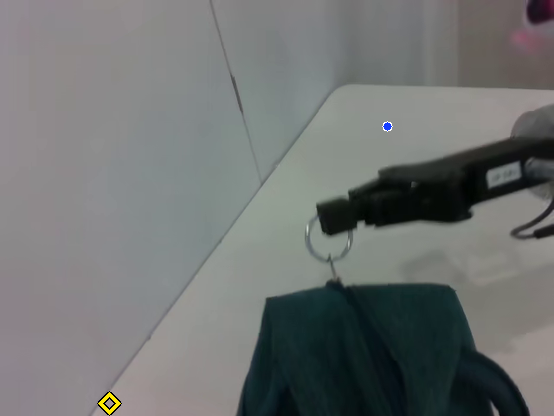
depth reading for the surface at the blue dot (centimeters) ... 71.8
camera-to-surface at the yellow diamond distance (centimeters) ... 47.2
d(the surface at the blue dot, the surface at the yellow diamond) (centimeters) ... 48.1
